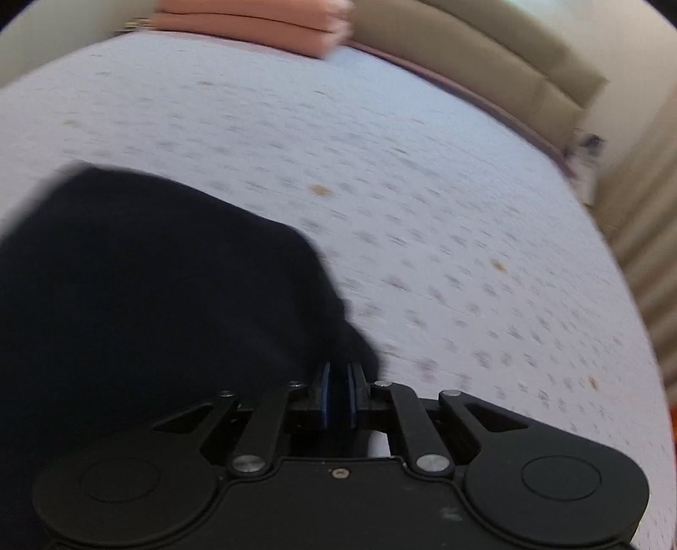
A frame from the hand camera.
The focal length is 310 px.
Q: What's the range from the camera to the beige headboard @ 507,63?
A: around 38.2 inches
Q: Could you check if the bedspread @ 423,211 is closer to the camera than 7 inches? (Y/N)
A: N
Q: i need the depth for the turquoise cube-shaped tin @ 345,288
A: No turquoise cube-shaped tin in view, so I can't say.
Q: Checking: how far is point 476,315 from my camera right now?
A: around 10.8 inches
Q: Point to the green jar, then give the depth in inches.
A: I can't answer that: there isn't a green jar in the photo.
